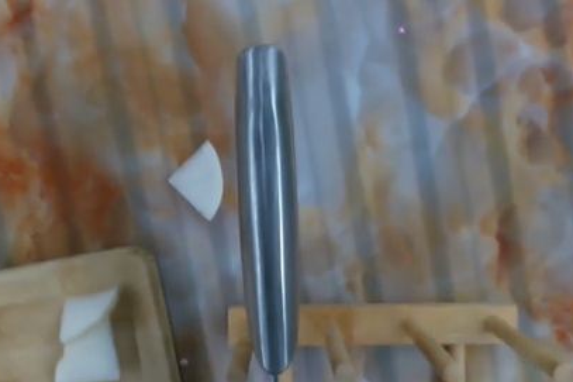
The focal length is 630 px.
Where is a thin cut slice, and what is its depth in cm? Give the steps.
Pixel: (197, 181)
Opposite edges: (187, 160), (222, 195)
Apparent size = √((222 - 187)² + (195 - 160)²) = 49 px
True size ≈ 2.7 cm
Distance from the camera = focal length × true size / apparent size = 630 × 2.7 / 49 = 34.7 cm
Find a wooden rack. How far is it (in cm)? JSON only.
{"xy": [479, 322], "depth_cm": 34.7}
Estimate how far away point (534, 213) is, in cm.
35.4
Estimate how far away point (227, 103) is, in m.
0.351
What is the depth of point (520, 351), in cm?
30.2
